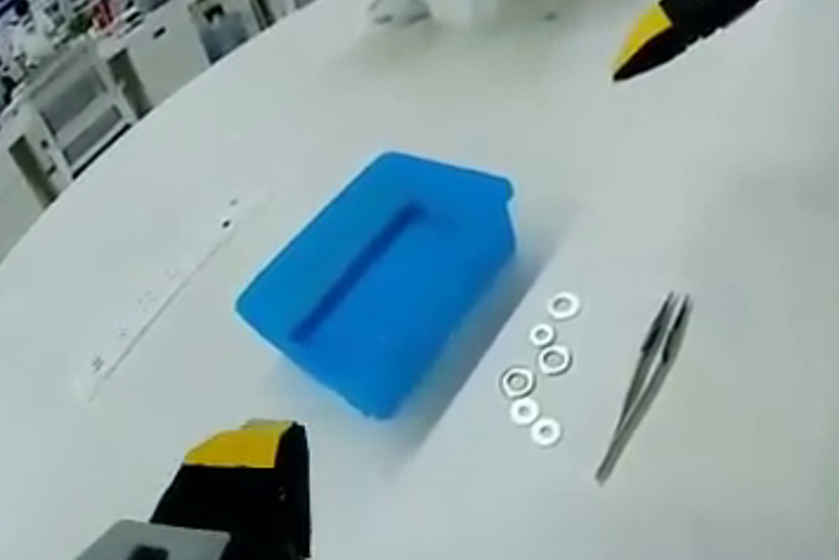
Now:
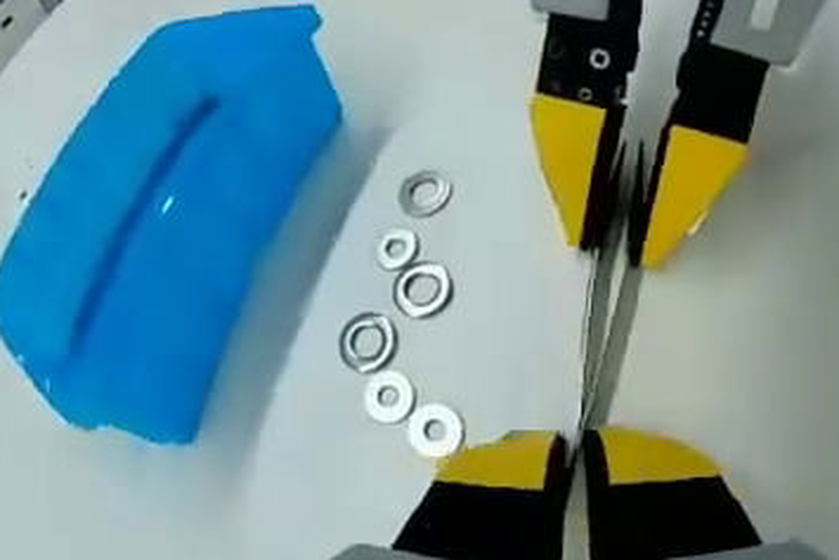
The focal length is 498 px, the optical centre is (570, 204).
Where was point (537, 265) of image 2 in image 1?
[621, 358]
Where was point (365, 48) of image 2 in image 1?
[530, 196]
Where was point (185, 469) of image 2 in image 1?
[376, 435]
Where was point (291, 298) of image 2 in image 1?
[473, 351]
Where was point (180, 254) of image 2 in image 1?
[418, 315]
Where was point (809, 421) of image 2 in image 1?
[750, 466]
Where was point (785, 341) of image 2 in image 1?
[748, 421]
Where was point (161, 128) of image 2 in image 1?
[377, 220]
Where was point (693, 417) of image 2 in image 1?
[685, 450]
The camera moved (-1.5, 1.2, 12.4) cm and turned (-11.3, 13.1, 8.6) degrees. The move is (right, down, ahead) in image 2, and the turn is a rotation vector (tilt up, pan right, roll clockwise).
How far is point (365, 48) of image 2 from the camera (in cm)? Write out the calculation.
In image 1: (530, 196)
Lens distortion: too large to triangulate
Depth by eye ≈ 22.8 cm
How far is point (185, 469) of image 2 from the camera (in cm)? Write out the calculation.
In image 1: (376, 435)
Lens distortion: too large to triangulate
Depth by eye ≈ 11.1 cm
